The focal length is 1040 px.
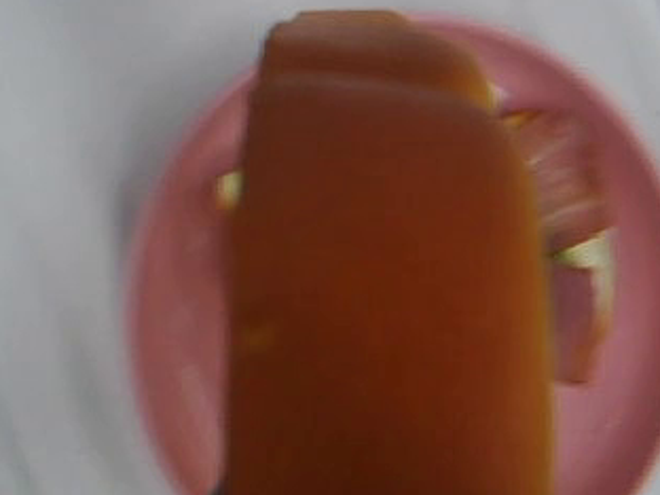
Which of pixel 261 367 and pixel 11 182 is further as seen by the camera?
pixel 11 182

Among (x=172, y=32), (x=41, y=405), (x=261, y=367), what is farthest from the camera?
(x=172, y=32)

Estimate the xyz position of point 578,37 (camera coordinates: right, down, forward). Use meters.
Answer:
(0.100, -0.085, 0.422)

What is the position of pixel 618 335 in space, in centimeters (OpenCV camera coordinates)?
(11.1, 3.4, 39.9)

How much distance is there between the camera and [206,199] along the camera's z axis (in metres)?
0.37

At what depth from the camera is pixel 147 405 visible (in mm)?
343

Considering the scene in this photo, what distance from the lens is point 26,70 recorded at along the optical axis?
371 mm

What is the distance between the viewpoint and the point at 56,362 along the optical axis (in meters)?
0.36

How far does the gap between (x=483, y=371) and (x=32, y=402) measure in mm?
320

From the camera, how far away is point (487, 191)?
65 mm

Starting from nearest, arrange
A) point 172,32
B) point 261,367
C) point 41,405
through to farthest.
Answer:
point 261,367
point 41,405
point 172,32

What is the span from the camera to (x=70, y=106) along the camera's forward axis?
0.37m

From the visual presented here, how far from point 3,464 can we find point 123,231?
0.291ft

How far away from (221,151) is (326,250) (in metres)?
0.31

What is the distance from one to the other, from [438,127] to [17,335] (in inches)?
12.40

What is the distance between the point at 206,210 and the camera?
1.215 ft

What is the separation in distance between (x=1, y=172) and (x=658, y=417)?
0.25 m

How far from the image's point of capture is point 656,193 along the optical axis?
0.39m

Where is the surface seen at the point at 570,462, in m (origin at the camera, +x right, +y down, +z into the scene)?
(0.090, 0.081, 0.390)

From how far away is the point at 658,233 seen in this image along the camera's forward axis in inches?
15.34

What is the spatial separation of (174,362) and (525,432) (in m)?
0.31

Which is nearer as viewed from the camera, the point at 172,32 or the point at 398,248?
the point at 398,248
